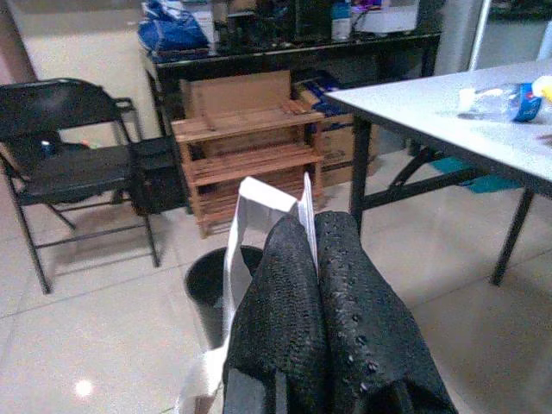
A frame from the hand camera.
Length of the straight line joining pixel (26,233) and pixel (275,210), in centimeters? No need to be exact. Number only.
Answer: 128
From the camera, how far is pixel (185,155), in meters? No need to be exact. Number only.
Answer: 1.21
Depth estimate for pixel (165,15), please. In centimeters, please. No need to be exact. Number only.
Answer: 153
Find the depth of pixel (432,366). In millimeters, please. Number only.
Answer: 60
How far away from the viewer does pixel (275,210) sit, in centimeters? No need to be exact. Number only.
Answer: 12
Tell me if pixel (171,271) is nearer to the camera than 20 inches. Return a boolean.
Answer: false
